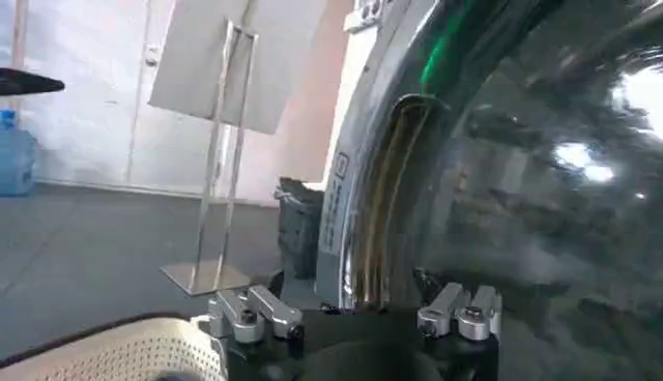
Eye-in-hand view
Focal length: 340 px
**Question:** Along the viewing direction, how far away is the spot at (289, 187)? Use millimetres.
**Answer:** The camera is 1677 mm from the spot at (289, 187).

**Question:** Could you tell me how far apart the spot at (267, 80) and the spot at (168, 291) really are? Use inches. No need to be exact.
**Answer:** Just about 37 in.

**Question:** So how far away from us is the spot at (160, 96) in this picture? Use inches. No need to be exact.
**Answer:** 48 in, roughly.

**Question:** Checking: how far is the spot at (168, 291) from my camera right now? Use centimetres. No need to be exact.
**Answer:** Somewhere near 129 cm.

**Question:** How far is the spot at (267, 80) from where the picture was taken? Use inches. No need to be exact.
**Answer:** 58 in.

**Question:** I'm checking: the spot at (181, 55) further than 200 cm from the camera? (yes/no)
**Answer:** no

